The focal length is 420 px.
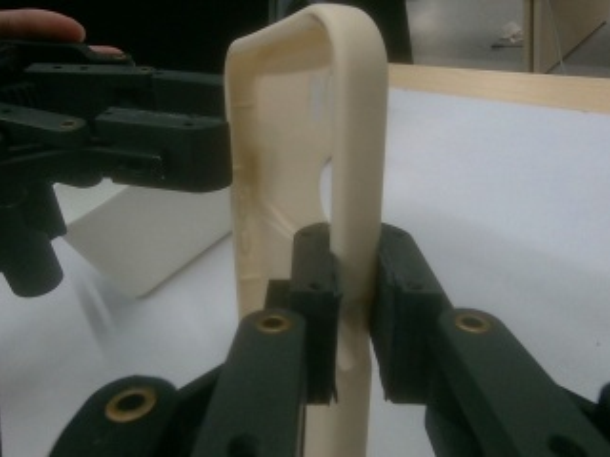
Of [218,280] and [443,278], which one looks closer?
[443,278]

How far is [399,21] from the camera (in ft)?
4.522

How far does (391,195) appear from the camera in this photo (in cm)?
34.6

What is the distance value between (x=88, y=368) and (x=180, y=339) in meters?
0.078

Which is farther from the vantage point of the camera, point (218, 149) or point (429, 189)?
point (429, 189)

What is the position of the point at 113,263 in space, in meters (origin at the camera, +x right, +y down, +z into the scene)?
(-0.151, 0.028, 0.327)

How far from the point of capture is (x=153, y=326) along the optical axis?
326 mm

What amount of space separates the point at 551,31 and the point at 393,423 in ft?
6.219

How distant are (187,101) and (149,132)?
0.228ft

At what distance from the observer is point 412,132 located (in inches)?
16.04

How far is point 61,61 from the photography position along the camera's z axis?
7.17 inches

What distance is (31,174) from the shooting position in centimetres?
12.2

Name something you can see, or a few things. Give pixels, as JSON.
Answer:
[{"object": "case", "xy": [326, 122]}]

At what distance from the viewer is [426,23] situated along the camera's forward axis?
2550 mm

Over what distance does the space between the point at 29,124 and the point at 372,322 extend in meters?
0.112

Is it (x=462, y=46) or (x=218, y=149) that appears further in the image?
(x=462, y=46)

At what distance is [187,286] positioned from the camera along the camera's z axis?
13.73 inches

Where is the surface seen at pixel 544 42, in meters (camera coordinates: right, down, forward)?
(0.946, -0.734, 1.615)
